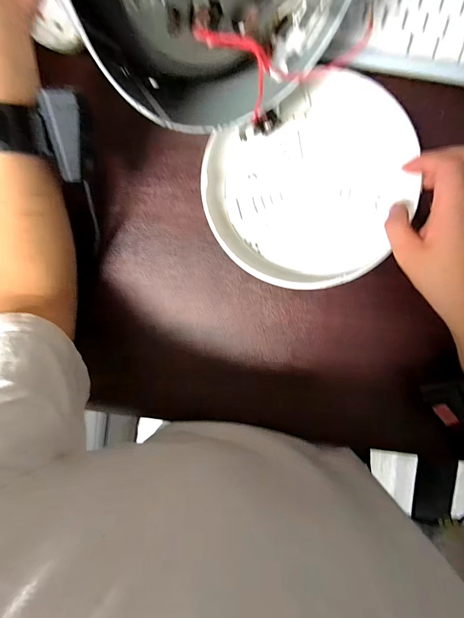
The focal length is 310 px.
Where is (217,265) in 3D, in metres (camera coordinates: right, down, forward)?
(-0.016, -0.048, 0.347)

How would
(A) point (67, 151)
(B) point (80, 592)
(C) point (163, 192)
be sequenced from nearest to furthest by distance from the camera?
1. (B) point (80, 592)
2. (A) point (67, 151)
3. (C) point (163, 192)

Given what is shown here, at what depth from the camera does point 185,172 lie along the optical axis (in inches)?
13.84

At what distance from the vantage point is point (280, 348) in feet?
1.142

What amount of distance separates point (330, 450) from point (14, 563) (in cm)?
28.3

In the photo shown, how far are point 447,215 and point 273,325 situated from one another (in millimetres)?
183

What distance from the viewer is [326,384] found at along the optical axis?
1.140 ft

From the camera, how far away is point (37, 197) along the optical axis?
0.928 feet

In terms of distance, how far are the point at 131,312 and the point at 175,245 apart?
94 mm

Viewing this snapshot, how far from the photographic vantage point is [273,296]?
344 millimetres

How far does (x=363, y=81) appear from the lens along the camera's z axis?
0.294m

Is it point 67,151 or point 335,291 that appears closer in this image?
point 67,151

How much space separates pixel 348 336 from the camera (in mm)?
336

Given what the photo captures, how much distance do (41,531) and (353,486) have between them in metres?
0.239

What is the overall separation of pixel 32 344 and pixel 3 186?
0.133m

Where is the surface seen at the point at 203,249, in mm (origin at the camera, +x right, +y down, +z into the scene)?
(-32, -66, 348)

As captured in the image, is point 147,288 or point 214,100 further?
point 147,288

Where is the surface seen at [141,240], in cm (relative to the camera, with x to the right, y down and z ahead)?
(-10.3, -7.8, 35.7)

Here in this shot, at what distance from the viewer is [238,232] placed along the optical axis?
0.339 m

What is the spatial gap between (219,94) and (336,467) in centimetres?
37.6

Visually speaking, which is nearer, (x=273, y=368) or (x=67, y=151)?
(x=67, y=151)

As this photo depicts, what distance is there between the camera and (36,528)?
169 mm

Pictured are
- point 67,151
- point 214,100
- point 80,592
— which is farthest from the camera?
point 214,100
